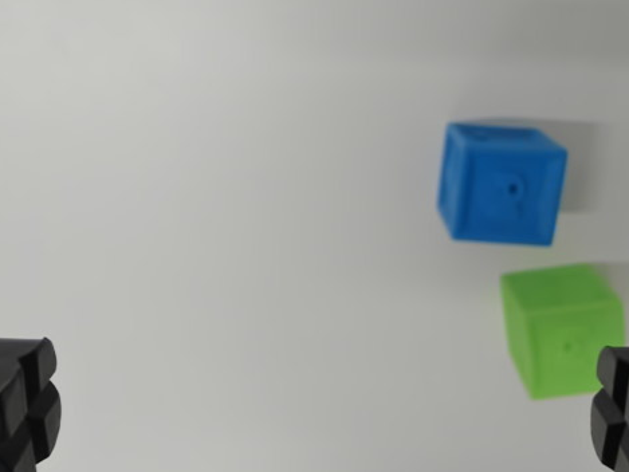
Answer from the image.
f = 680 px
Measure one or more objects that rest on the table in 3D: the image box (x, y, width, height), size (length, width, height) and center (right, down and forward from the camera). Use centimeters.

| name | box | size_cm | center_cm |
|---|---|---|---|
| blue cube | [439, 123, 128, 122] | [5.8, 5.7, 5.2] | [10.1, -3.2, 37.7] |
| green cube | [502, 264, 123, 136] | [5.8, 5.8, 5.3] | [14.4, 5.3, 40.5] |

